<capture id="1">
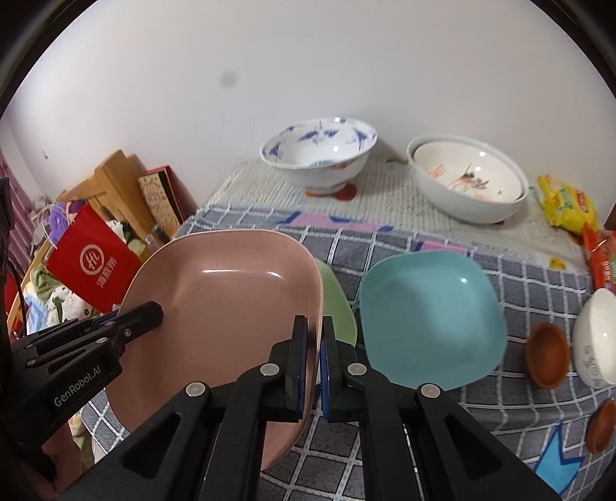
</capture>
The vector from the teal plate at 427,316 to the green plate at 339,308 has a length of nine centimetres.
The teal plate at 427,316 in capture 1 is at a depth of twenty-two centimetres.
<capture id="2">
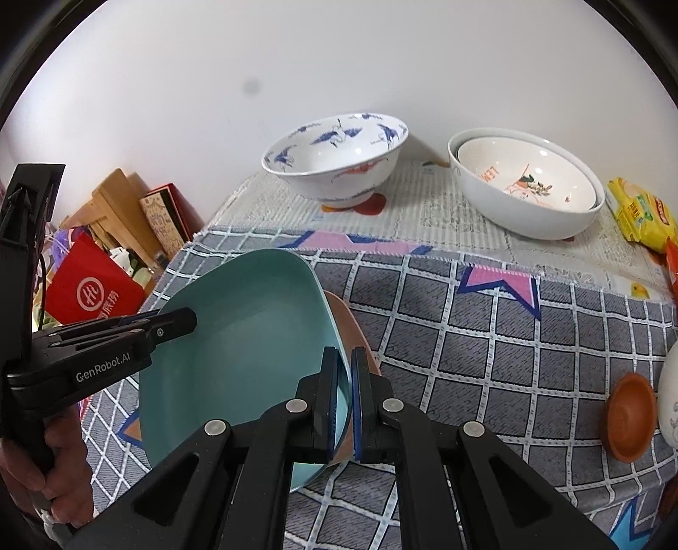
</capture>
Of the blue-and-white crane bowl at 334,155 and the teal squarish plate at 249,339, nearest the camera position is the teal squarish plate.
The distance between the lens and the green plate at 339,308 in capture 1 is twenty-one centimetres.
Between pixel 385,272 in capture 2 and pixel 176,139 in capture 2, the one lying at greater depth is pixel 176,139 in capture 2.
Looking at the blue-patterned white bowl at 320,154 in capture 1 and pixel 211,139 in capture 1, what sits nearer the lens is the blue-patterned white bowl at 320,154 in capture 1.
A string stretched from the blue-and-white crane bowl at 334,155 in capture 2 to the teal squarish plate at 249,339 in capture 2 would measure thirty-one centimetres.
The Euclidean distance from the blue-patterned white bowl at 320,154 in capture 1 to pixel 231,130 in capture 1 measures twenty-three centimetres.
